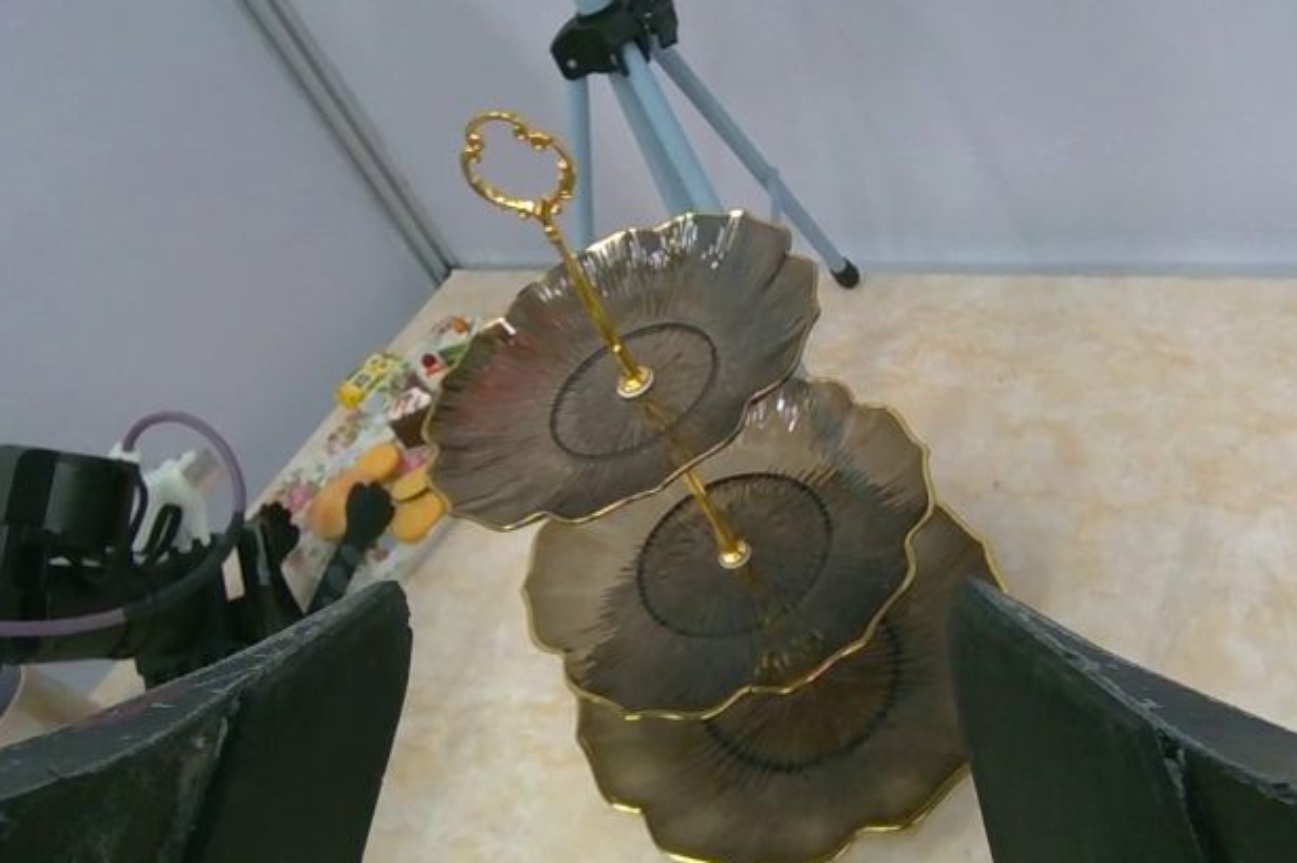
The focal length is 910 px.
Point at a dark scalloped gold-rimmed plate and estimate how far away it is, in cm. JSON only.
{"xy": [554, 451], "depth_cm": 35.8}
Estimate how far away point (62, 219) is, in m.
0.747
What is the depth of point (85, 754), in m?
0.079
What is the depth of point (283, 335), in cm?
92.0
